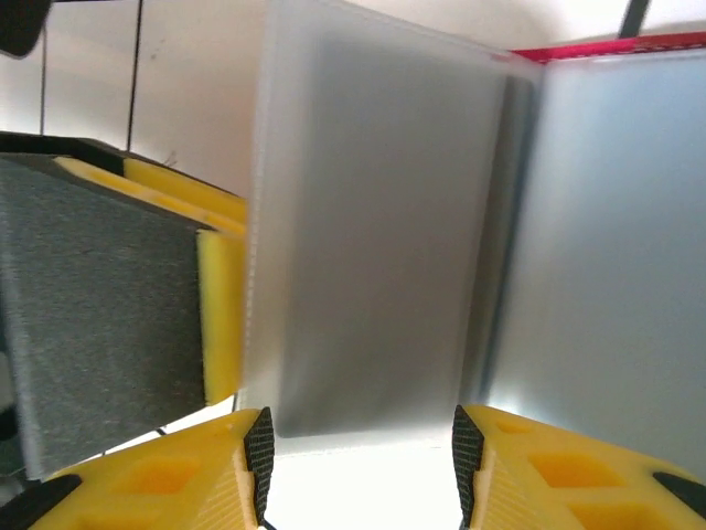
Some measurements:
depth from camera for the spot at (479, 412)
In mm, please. Estimated at 84 millimetres.
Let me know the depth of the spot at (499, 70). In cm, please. Roughly 10.1 centimetres.
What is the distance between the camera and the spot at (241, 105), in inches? The spot at (241, 105) sits about 6.5 inches away.
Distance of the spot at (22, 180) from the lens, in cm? Approximately 6.8 centimetres.
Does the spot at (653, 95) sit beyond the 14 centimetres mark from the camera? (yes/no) no
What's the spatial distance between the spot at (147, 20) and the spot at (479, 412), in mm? 213 millimetres
